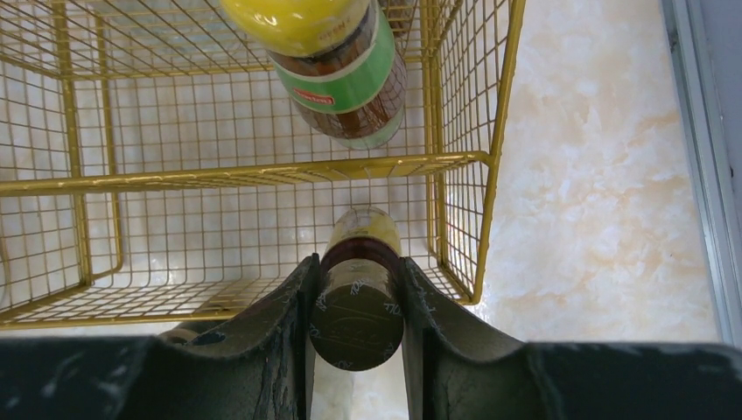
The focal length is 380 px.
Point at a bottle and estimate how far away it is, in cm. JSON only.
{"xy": [356, 321], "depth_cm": 11.0}
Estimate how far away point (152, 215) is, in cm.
30.2
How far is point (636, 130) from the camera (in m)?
0.297
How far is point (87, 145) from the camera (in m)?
0.296
